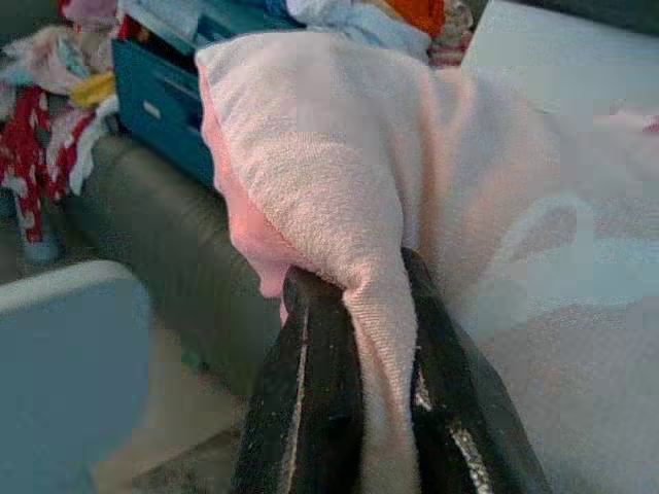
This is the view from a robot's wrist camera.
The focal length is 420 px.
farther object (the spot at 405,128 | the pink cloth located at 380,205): spot at 405,128
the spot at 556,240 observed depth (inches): 3.9
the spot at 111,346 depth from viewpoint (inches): 12.6
